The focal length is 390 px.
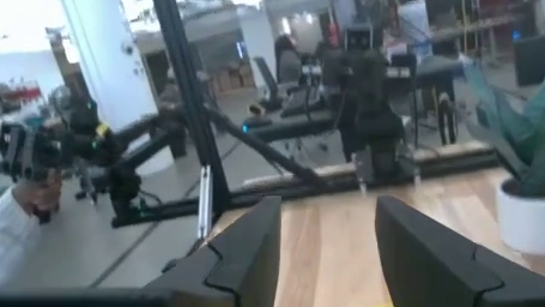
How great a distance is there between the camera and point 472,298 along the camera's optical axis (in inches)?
2.32

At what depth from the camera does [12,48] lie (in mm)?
4614

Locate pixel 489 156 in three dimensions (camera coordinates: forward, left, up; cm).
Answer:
(75.1, -43.2, -0.6)

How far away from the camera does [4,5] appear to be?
4.480 metres

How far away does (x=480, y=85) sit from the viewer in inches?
20.14

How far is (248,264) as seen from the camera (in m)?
0.067

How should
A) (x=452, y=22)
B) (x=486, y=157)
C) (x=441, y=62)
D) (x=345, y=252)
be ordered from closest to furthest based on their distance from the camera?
(x=345, y=252), (x=486, y=157), (x=441, y=62), (x=452, y=22)

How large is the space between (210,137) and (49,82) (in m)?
4.785

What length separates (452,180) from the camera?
729 mm

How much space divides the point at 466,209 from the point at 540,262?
0.168m

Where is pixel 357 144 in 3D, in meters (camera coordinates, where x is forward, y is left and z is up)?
(0.788, -0.175, 0.018)

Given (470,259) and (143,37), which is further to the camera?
(143,37)

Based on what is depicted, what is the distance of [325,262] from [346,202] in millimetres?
201

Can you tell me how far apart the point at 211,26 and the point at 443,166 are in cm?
410.0

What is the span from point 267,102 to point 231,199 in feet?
2.759

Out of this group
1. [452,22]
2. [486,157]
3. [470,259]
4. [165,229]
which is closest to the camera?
[470,259]

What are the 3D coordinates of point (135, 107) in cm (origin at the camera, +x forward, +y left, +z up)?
(427.1, 146.5, 49.9)

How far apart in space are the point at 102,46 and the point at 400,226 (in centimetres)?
451.6

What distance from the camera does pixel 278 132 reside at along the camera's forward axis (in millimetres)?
1343

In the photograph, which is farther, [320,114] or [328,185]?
[320,114]

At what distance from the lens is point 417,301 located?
79mm

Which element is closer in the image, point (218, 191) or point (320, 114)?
point (218, 191)

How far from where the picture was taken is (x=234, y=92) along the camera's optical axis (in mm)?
4571
